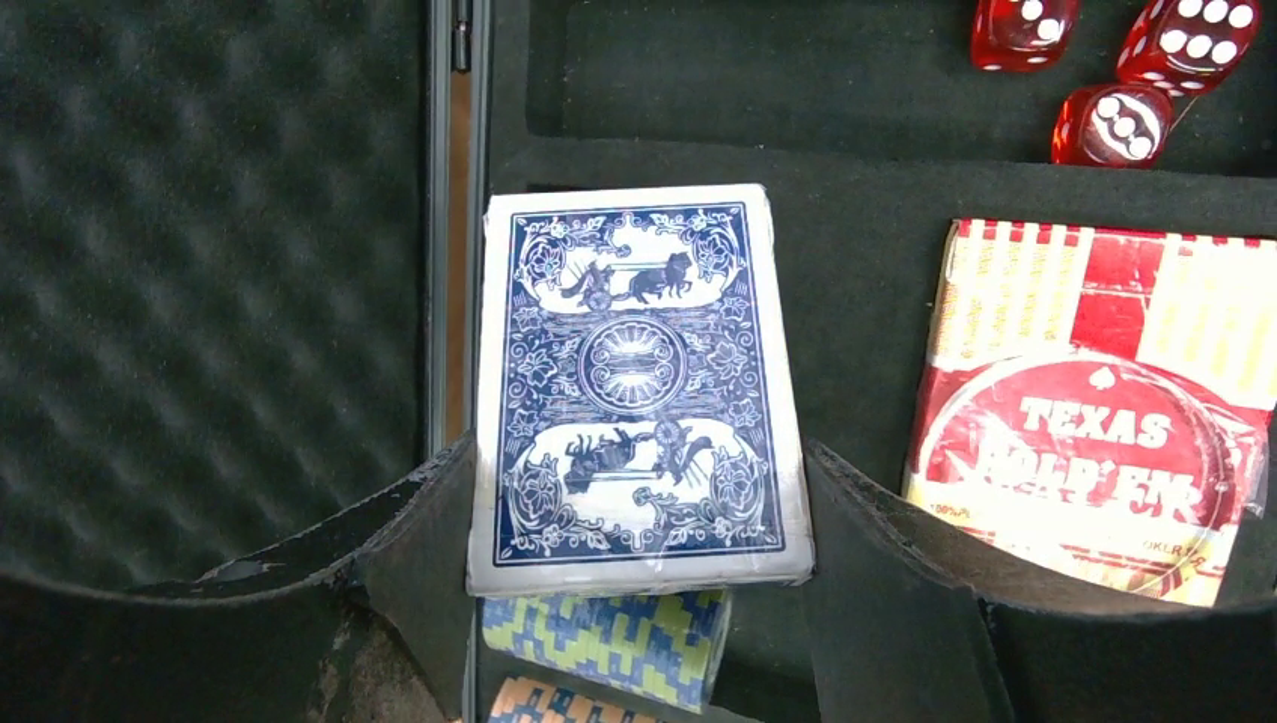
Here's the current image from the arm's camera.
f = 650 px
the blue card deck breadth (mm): 63
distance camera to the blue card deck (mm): 122
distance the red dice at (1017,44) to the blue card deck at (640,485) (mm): 125
